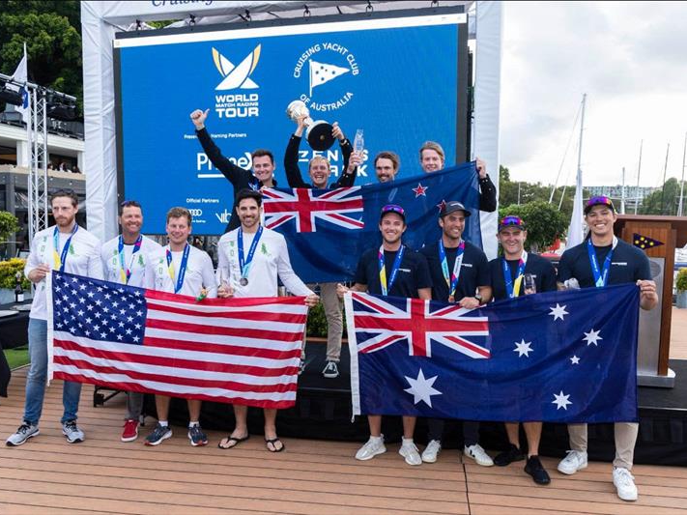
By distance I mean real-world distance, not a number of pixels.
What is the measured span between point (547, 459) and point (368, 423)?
1394 mm

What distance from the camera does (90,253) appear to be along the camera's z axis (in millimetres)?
4315

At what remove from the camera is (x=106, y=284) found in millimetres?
4218

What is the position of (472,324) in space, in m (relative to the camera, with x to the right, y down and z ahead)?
(0.93, 0.48, 3.78)

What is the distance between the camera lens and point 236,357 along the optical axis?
13.5ft

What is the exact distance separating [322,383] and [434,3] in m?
4.26

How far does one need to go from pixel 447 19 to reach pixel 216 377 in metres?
4.34

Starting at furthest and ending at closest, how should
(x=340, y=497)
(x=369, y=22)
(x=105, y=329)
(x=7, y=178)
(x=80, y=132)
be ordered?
(x=80, y=132)
(x=7, y=178)
(x=369, y=22)
(x=105, y=329)
(x=340, y=497)

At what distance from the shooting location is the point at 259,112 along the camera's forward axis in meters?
6.26

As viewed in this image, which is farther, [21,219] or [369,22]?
[21,219]

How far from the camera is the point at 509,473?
149 inches

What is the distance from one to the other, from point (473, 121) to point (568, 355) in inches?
114

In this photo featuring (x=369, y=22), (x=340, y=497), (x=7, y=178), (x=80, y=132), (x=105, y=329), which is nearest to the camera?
(x=340, y=497)

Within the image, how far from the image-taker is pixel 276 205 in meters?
4.87

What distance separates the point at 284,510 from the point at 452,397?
1.39 meters

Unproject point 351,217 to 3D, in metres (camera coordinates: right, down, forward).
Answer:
(0.07, -0.36, 4.81)

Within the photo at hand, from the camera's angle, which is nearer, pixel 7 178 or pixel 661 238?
pixel 661 238

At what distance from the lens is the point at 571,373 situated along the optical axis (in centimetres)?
367

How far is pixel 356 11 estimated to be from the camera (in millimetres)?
6571

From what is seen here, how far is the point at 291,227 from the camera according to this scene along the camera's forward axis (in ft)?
16.1

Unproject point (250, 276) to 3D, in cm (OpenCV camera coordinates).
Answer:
(-73, 15, 415)

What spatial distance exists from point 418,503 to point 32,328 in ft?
10.8

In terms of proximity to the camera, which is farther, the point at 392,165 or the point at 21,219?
the point at 21,219
